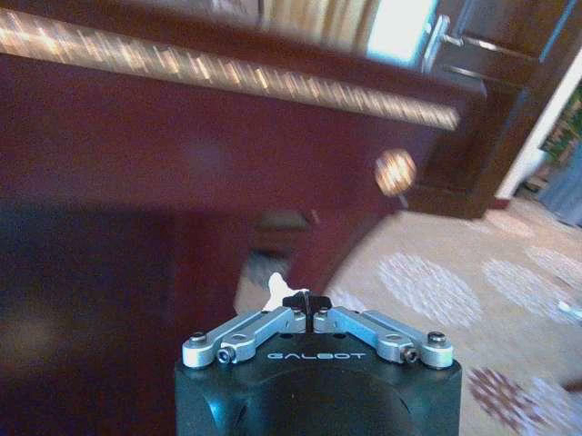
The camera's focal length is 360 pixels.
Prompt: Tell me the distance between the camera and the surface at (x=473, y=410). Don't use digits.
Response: One hundred one centimetres.

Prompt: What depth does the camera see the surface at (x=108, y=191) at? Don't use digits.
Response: Twenty-seven centimetres.

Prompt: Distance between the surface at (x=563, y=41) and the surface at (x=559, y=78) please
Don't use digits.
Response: Nineteen centimetres.

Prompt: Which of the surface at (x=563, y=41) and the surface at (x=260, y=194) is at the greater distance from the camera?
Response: The surface at (x=563, y=41).

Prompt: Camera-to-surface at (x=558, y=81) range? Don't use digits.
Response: One hundred eighty-six centimetres.

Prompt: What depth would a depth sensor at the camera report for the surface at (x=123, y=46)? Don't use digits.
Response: Twenty-two centimetres.

